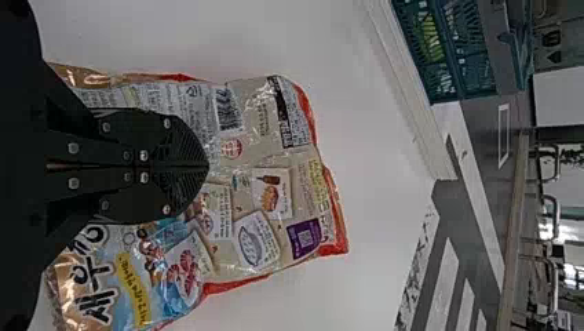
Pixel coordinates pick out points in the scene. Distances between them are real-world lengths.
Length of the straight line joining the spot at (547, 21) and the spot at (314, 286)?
997.1 cm
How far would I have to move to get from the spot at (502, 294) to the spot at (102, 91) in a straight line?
675.1 cm
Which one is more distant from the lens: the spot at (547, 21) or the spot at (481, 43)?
the spot at (547, 21)
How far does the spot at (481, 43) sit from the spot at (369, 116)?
22.4 cm
